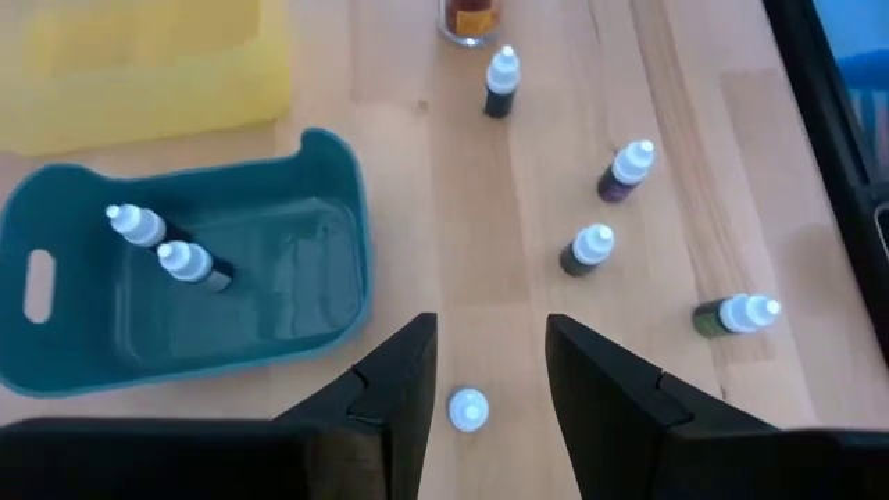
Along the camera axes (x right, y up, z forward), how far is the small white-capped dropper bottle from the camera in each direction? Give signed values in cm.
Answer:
0.8, -6.6, 19.2
